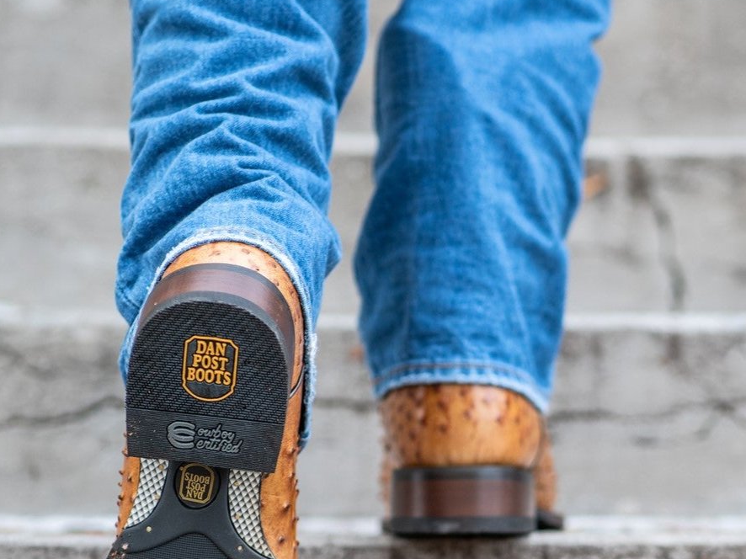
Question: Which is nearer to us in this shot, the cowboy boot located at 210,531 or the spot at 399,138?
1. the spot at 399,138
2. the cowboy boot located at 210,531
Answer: 2. the cowboy boot located at 210,531

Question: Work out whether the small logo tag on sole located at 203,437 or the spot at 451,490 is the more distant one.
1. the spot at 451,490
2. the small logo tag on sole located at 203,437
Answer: 1. the spot at 451,490

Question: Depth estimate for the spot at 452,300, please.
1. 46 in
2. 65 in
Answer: 1. 46 in

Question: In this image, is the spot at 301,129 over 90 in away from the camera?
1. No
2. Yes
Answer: 1. No

